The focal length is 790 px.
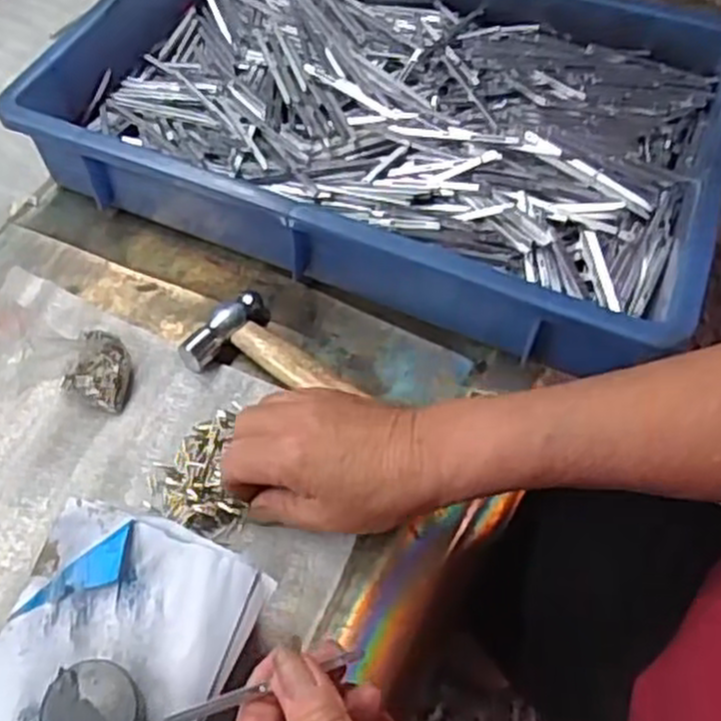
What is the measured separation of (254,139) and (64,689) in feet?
1.152

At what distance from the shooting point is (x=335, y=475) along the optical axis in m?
0.372

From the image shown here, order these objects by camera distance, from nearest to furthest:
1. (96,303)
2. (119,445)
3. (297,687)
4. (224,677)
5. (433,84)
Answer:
(297,687)
(224,677)
(119,445)
(96,303)
(433,84)

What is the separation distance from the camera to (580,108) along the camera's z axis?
52.5cm

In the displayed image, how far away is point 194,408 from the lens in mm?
457

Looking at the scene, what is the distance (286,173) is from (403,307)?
0.375ft

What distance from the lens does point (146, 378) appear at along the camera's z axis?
1.523 ft

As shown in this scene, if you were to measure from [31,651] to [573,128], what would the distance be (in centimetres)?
42.9

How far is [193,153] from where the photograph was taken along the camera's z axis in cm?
51.4

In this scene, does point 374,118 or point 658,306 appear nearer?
point 658,306

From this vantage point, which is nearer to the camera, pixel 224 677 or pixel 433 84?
pixel 224 677

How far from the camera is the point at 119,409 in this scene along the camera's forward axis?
452mm

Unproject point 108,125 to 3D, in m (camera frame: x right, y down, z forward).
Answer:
(-0.179, -0.167, 0.540)

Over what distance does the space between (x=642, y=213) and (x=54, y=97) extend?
1.265 feet

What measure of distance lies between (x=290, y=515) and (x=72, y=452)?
132mm

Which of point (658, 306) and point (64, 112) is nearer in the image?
point (658, 306)

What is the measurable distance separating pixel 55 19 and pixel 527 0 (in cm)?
38.6

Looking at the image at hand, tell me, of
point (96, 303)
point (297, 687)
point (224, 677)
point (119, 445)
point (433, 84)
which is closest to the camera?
point (297, 687)

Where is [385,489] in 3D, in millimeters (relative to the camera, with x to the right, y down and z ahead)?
(11, 59, 373)

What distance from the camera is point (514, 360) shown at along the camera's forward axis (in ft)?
1.603

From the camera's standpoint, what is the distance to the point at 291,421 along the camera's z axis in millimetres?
391

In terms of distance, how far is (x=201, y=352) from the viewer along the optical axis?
46.7 cm

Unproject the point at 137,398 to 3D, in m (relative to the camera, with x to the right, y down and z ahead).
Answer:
(-0.131, 0.022, 0.457)
